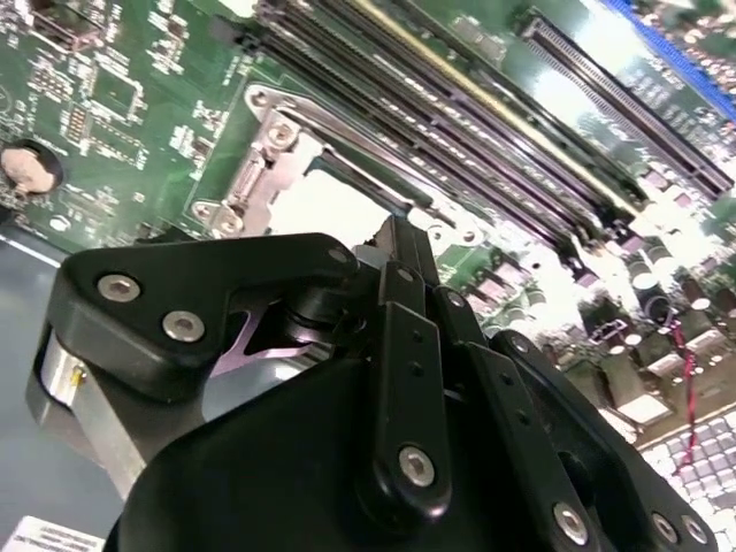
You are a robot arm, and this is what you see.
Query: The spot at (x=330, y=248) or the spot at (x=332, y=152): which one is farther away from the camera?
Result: The spot at (x=332, y=152).
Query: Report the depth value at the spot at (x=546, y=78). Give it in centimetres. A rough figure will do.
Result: 14 centimetres.
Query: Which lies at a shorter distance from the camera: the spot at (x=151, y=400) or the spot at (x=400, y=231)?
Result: The spot at (x=151, y=400).
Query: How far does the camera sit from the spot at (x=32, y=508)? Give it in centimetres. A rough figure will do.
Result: 15 centimetres.
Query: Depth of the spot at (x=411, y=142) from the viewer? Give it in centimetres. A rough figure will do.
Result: 16 centimetres.
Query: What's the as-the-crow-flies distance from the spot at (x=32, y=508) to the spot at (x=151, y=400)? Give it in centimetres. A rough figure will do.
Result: 12 centimetres.
